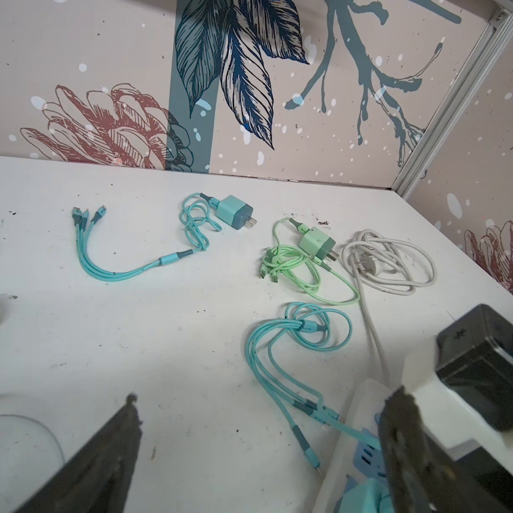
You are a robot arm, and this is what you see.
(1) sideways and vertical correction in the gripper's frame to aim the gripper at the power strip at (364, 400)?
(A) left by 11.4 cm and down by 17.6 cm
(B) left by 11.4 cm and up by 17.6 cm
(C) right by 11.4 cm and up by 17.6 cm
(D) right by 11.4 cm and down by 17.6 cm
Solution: (D)
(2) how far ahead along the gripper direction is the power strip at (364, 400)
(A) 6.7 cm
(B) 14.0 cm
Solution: (B)
